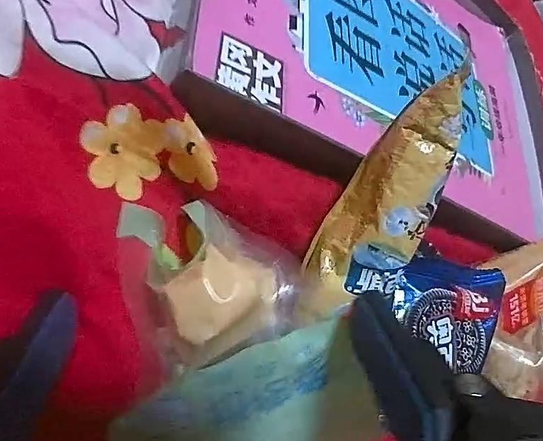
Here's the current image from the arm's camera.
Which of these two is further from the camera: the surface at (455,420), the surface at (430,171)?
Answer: the surface at (430,171)
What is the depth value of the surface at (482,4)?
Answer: 32.7 cm
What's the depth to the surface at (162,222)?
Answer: 13.4 cm
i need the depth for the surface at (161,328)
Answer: 11.6 cm
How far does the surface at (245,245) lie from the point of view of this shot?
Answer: 12.4 cm
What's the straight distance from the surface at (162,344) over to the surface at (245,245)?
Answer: 3.7 cm
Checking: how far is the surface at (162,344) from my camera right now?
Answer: 11.6 cm
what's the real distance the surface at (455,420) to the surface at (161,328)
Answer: 7.9 cm
